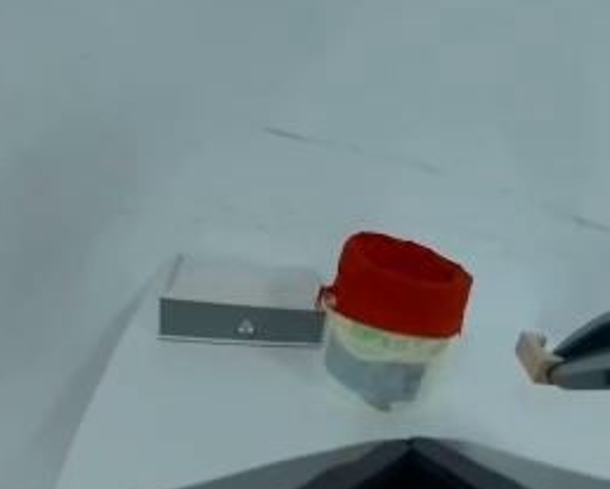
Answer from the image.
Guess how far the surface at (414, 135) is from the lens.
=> Roughly 23.8 in.
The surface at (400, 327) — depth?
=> Roughly 15.5 in.
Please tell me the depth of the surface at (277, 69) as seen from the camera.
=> Roughly 21.8 in.
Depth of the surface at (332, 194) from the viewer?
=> Roughly 24.4 in.
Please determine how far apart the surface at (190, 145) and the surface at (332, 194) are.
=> Roughly 9.6 in.
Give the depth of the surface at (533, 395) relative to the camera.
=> Roughly 18.9 in.
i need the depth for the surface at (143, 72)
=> Roughly 21.0 in.
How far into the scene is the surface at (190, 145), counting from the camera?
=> Roughly 22.6 in.
